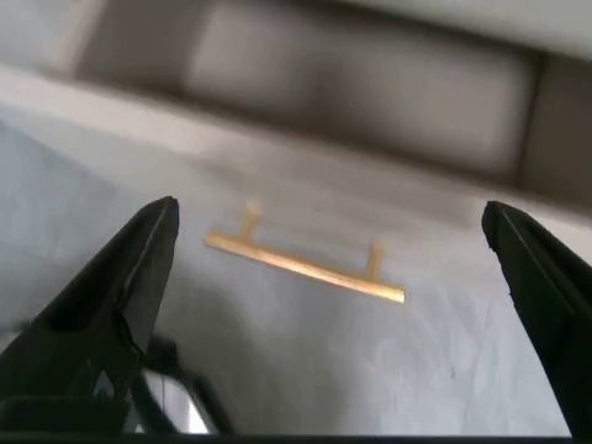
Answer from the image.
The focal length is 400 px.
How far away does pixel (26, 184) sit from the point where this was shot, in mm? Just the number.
753
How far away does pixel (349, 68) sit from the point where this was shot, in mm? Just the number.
408
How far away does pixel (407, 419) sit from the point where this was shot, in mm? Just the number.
632
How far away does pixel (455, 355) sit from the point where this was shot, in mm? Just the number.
652
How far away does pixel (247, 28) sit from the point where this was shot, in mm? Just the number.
421
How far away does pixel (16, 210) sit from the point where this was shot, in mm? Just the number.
745
